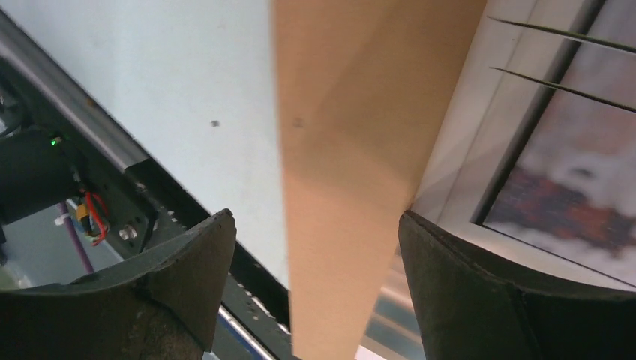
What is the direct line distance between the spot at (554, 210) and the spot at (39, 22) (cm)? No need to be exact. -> Around 33 centimeters.
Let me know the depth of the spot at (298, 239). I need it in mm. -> The camera is 195 millimeters from the spot at (298, 239).
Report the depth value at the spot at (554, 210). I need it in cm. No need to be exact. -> That's 12 centimeters.
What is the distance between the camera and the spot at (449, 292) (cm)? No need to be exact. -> It's roughly 9 centimeters from the lens.
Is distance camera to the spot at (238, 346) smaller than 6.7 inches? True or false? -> False
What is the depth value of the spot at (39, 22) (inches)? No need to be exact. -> The camera is 9 inches from the spot at (39, 22).
